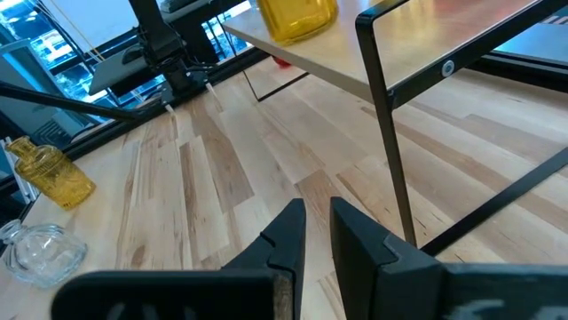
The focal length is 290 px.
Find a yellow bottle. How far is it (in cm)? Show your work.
Pixel: (46, 169)
Endpoints: (36, 187), (61, 153)
Apparent size = √((61 − 36)² + (187 − 153)²) = 42 px
Real size ≈ 6.4 cm
Depth = focal length × real size ÷ apparent size = 290 × 6.4 ÷ 42 = 44.2 cm
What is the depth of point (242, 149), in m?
0.43
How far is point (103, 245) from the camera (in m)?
0.38
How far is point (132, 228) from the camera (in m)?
0.38
